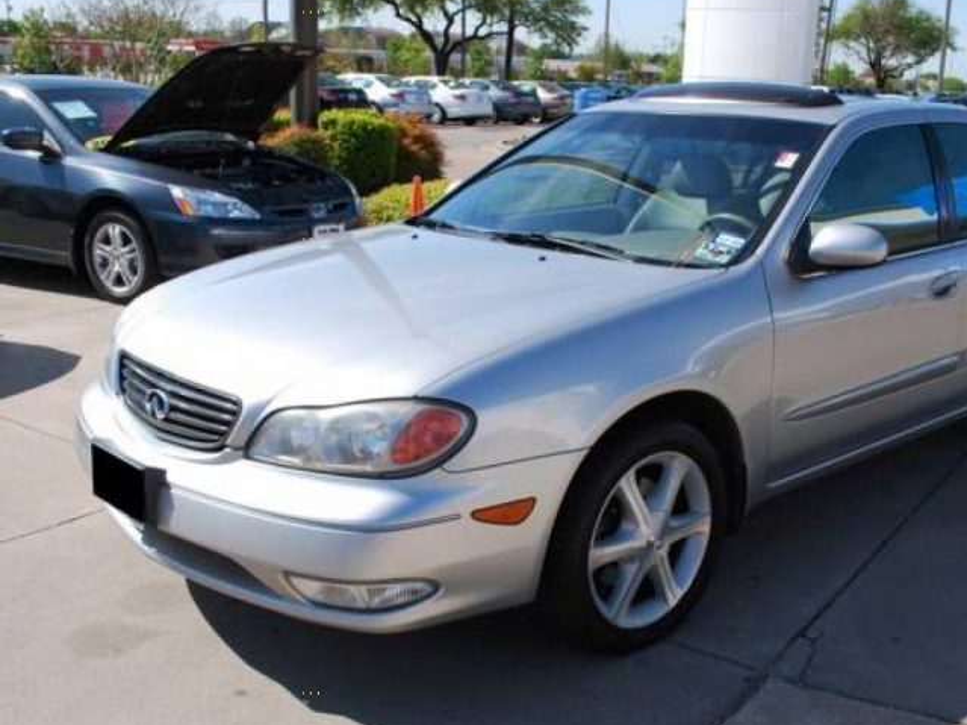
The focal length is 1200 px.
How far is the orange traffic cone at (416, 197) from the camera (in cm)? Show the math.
Edge pixels: (418, 174), (417, 214)
Physical size ≈ 32.0 cm
Apparent size = √((418 - 417)² + (214 - 174)²) = 40 px
Depth = focal length · physical size / apparent size = 1200 · 32.0 / 40 = 960.0 cm
